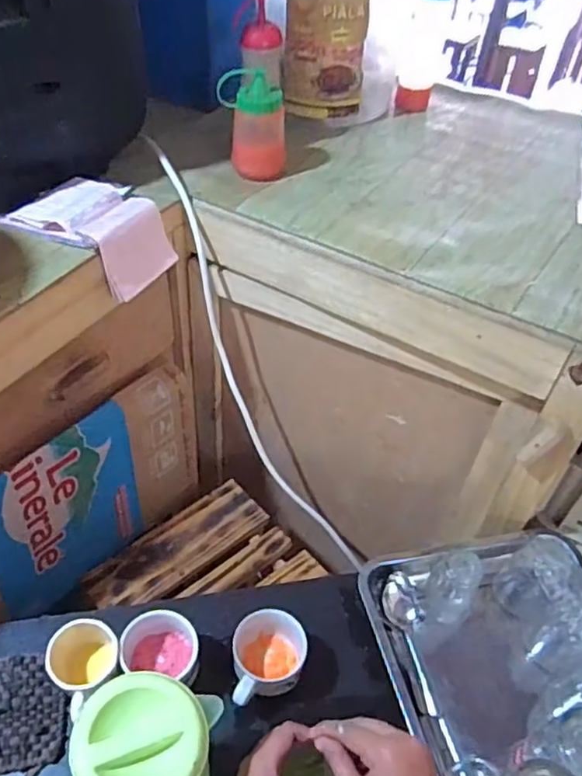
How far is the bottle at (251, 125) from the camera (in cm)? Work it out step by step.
Edge pixels: (243, 68), (269, 181)
Physical size ~ 15.8 cm
Size in the image = sqrt((269 - 243)**2 + (181 - 68)**2) = 116 px
Focal length ~ 620 px
Depth = focal length * physical size / size in the image = 620 * 15.8 / 116 = 84.4 cm
